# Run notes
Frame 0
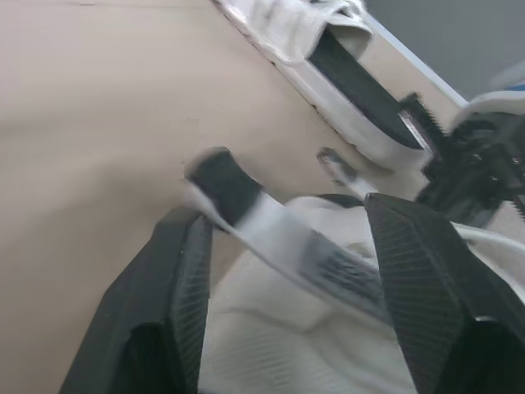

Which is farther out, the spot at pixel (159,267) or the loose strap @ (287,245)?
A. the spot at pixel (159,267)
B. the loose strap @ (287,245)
B.
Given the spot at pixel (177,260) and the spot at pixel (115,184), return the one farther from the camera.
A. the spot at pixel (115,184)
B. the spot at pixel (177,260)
A.
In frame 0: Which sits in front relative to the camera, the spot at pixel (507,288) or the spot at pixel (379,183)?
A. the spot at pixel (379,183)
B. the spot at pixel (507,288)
B.
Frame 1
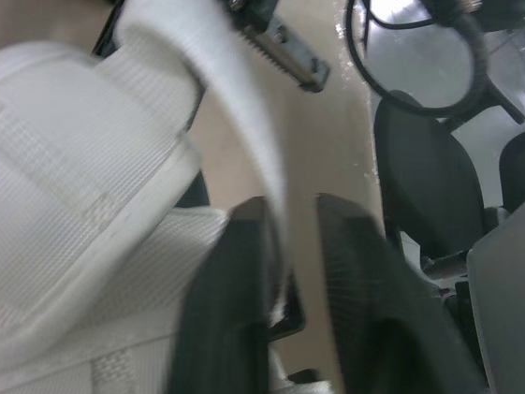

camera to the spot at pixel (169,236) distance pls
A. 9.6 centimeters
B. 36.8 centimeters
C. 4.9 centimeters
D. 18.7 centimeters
A.
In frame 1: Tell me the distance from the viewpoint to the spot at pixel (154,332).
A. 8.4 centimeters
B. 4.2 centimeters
A.
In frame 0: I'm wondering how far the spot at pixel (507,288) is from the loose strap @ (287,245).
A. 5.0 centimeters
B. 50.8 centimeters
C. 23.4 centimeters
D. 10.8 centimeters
A.
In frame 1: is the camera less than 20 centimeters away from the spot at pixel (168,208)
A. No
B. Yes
B.
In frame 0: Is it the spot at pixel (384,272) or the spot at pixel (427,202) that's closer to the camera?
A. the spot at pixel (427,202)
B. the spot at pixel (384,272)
B.
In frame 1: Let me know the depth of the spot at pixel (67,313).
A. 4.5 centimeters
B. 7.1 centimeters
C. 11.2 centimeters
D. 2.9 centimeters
B.
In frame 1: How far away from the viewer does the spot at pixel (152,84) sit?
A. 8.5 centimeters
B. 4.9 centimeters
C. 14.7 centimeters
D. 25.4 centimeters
A.
